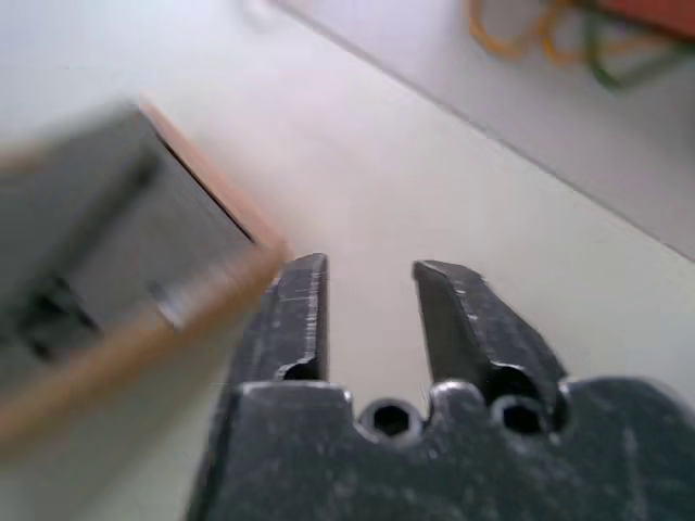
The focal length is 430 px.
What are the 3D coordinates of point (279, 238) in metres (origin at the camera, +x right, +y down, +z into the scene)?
(-0.025, -0.009, 0.170)

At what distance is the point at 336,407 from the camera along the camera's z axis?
5.5cm

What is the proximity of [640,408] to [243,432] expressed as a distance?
0.168ft

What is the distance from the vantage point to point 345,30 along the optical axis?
0.848 feet

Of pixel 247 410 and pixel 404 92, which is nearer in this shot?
pixel 247 410

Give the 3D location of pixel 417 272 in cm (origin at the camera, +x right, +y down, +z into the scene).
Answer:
(1.7, 0.3, 9.8)

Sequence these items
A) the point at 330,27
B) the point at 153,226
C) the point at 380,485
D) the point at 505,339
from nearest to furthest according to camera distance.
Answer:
the point at 380,485 < the point at 505,339 < the point at 153,226 < the point at 330,27

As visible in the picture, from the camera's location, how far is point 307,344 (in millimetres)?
64

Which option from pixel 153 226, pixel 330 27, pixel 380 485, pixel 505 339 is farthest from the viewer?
pixel 330 27

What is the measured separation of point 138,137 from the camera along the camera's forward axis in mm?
214

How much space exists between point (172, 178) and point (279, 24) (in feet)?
0.449

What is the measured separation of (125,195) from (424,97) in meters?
0.154

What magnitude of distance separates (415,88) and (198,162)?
118 mm

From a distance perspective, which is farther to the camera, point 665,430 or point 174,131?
point 174,131

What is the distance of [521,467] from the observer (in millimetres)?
48

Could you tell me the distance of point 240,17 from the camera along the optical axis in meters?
0.276

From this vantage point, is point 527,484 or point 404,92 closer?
point 527,484

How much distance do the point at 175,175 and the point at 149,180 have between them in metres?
0.012

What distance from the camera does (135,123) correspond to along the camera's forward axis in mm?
221

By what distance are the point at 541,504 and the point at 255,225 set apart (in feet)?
0.486

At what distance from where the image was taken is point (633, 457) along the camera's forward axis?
49mm

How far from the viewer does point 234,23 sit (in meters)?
0.274

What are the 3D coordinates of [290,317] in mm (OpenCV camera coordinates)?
(-8, 9, 71)
